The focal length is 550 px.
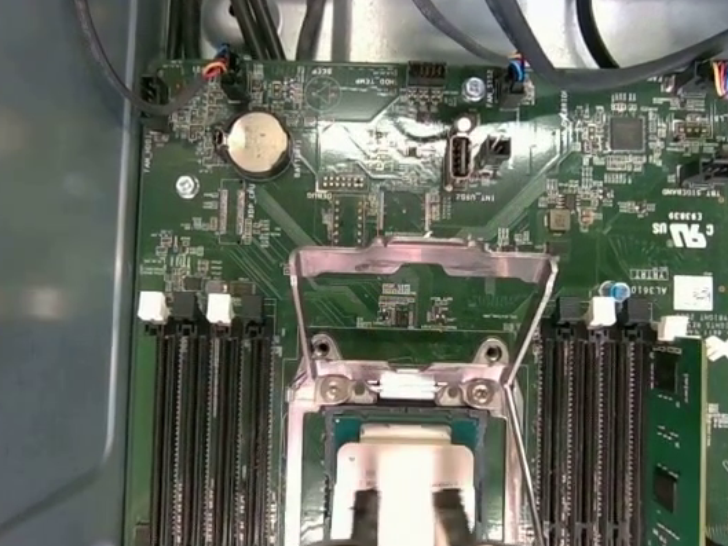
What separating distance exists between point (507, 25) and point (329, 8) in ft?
0.27

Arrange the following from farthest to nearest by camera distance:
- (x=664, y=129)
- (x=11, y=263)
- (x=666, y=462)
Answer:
(x=664, y=129)
(x=666, y=462)
(x=11, y=263)

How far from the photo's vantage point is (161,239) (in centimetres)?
18.1

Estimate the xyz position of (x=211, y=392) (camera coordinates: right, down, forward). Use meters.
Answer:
(-0.049, 0.038, 0.175)

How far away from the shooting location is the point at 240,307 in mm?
164

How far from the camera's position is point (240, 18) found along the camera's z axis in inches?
7.76

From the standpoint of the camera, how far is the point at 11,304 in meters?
0.12

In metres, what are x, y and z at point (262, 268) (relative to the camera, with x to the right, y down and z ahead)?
(-0.033, -0.001, 0.180)

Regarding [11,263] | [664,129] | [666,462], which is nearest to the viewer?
[11,263]

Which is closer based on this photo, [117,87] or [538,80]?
[117,87]

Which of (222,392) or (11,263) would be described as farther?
(222,392)

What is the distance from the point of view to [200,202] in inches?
7.17

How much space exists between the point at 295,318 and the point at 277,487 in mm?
55

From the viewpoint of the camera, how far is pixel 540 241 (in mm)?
179

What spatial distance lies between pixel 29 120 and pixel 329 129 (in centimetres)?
8.7

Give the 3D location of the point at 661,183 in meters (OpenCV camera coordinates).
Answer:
(0.099, -0.030, 0.180)

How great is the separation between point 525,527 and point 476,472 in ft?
0.08

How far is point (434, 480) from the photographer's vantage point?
0.17 m

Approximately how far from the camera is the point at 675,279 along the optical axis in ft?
0.58

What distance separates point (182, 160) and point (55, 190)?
0.05 m

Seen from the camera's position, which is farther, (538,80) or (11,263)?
(538,80)

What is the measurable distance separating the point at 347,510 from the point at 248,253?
87 mm

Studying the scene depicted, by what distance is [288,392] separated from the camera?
0.573 feet
